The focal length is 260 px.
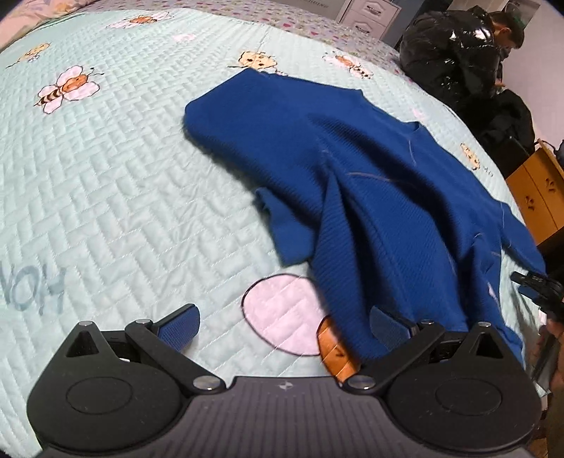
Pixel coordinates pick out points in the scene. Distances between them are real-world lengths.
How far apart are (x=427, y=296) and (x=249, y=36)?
0.639m

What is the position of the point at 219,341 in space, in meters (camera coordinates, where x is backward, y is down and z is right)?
(-0.165, 0.070, -0.045)

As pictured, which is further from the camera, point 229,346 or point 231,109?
point 231,109

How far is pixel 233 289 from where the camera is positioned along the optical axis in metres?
0.189

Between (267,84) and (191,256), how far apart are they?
230 millimetres

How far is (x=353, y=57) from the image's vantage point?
2.080 feet

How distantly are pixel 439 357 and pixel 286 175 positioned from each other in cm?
19.3

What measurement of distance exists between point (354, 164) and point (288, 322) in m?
0.195

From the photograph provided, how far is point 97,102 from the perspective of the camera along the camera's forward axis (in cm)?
23.3

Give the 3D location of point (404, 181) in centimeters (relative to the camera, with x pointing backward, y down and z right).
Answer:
(-29.4, -7.1, 14.7)

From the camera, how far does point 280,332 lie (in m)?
0.183

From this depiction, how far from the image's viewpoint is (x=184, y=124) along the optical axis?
0.259 metres

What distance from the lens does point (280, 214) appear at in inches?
8.86

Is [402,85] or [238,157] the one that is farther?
[402,85]

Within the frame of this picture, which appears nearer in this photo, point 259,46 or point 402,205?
point 402,205

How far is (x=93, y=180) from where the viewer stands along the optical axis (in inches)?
7.33

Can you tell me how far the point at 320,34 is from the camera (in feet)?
2.328
